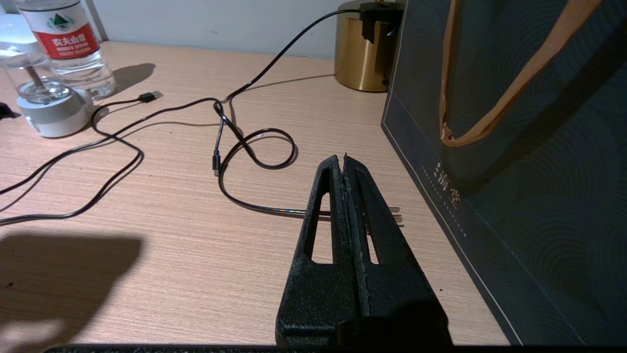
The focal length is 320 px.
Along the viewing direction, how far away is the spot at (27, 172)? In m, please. roughly 0.346 m
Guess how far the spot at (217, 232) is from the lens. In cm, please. roughly 29.2 cm
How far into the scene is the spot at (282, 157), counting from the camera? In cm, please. roughly 37.1 cm
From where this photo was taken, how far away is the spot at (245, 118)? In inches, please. roughly 16.9 in
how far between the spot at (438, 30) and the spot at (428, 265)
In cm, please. roughly 19.8 cm
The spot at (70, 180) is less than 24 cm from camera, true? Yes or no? no
